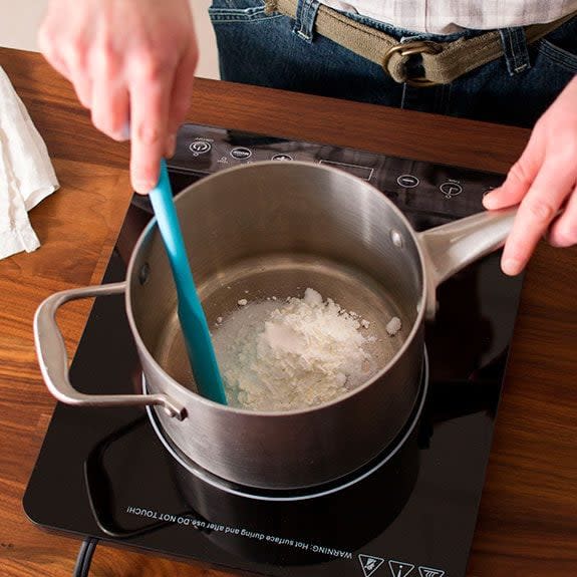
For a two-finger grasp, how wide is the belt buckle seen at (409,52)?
Roughly 4.7cm.
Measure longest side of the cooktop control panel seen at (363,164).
close to 25.0cm
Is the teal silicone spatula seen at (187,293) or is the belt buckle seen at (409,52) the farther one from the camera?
The more distant is the belt buckle.
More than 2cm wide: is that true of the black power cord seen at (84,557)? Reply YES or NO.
NO
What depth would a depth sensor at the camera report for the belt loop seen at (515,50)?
Estimated at 112.6cm.
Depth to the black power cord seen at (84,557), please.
Around 92.0cm.
